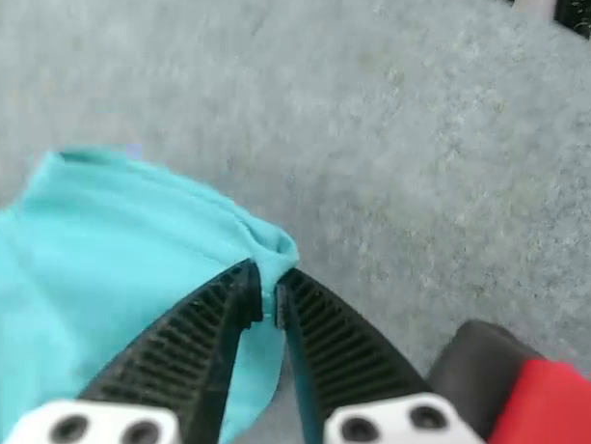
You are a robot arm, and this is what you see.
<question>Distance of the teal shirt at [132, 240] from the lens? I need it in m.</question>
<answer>The teal shirt at [132, 240] sits about 0.183 m away.</answer>
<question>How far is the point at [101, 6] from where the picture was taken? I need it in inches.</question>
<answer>That's 9.0 in.</answer>
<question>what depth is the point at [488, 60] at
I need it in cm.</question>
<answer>Somewhere near 25.4 cm.</answer>
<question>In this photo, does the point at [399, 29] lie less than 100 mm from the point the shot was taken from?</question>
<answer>No.</answer>
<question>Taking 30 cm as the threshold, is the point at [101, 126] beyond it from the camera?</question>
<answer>No.</answer>
